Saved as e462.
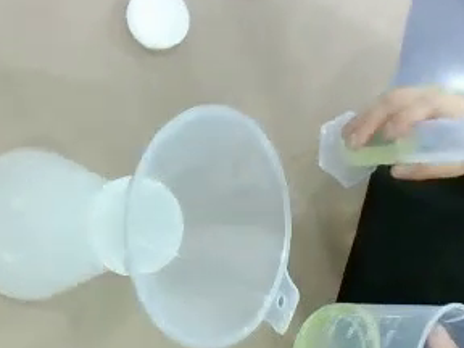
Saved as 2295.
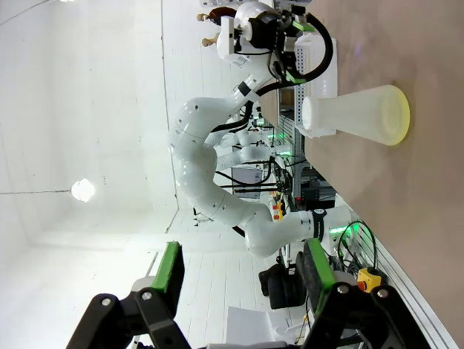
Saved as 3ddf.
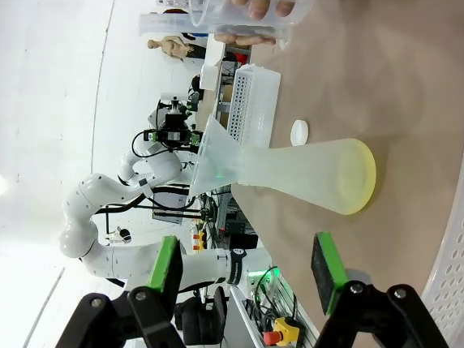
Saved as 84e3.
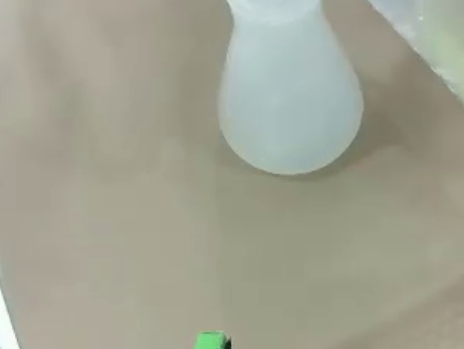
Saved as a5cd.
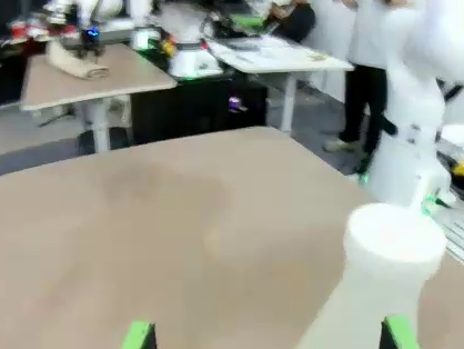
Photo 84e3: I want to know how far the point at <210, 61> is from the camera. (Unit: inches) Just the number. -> 17.0
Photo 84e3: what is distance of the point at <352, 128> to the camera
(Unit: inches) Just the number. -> 14.7
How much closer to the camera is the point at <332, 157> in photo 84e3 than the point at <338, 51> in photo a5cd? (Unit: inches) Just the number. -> 128.5
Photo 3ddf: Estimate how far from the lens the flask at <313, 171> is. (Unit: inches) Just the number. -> 13.2
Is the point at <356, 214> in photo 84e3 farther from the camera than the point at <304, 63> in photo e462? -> No
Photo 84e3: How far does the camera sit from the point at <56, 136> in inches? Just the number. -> 17.0
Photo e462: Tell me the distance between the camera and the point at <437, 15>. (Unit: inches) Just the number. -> 92.7
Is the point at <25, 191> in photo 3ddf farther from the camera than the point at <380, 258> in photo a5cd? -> Yes
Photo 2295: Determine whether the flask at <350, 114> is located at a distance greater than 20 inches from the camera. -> No
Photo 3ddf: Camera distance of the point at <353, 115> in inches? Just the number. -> 15.9
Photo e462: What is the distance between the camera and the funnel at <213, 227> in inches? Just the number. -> 10.8
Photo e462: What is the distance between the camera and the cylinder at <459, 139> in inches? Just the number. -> 16.5
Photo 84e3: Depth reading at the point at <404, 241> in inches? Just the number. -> 14.4
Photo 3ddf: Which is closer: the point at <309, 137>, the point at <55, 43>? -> point at <309, 137>
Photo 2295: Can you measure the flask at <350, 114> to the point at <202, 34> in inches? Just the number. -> 183.7
